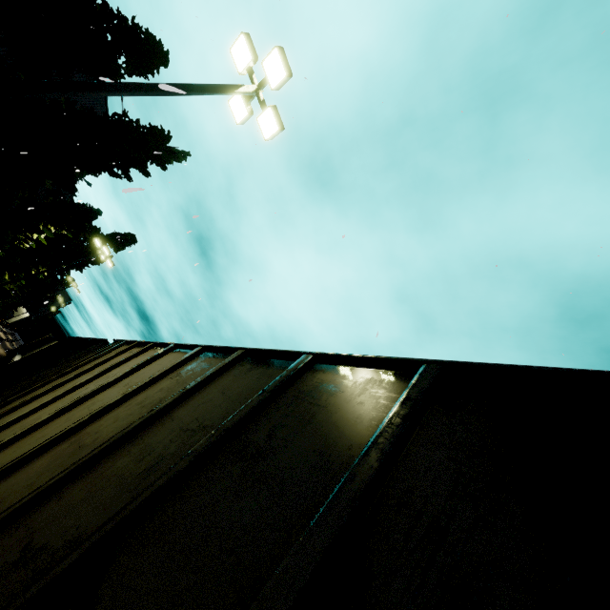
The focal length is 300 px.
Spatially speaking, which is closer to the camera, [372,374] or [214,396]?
[372,374]

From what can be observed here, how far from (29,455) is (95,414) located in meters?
0.63

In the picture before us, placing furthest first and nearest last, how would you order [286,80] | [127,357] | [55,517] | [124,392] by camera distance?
1. [286,80]
2. [127,357]
3. [124,392]
4. [55,517]

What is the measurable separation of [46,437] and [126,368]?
5.92 ft

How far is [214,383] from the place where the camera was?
3189 mm

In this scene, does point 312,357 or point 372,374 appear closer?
point 372,374

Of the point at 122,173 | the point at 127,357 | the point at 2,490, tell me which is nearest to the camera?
the point at 2,490

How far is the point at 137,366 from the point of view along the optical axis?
4.85 metres

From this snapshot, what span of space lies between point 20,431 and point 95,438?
189 centimetres

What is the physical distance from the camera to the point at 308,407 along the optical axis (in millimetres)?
2146

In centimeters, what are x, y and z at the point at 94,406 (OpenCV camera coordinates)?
(-276, 133, 401)

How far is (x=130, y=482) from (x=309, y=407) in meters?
1.35

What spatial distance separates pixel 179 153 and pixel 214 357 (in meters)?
20.2

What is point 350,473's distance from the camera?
1395 mm

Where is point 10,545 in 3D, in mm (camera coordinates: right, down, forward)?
(-1911, 1559, 1976)

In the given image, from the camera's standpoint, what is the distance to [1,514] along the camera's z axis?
2219 mm

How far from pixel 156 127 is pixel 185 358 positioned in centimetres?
1984

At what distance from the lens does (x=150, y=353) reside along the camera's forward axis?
18.9 ft

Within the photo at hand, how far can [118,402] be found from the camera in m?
3.66

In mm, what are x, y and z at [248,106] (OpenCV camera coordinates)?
(-1649, -5778, 8867)

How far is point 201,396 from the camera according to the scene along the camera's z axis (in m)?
3.00

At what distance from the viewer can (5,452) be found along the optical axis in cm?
368

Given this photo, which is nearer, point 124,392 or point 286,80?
point 124,392
